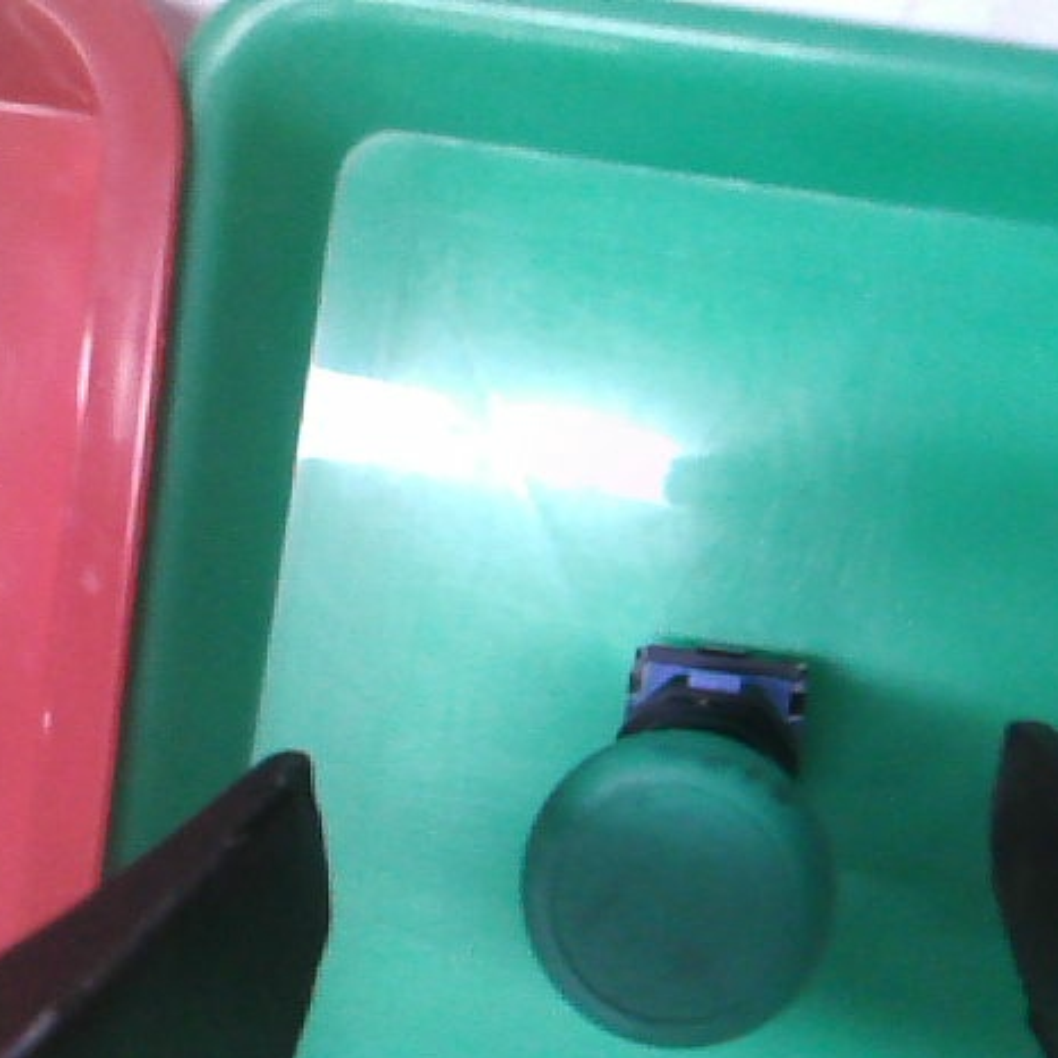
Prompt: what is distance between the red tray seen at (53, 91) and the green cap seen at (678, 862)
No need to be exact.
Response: 18 centimeters

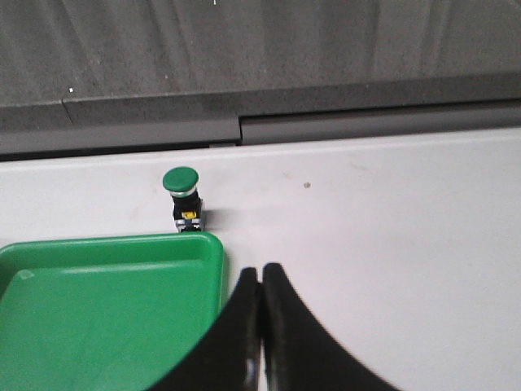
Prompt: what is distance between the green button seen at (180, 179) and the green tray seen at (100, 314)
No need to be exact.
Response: 15 centimeters

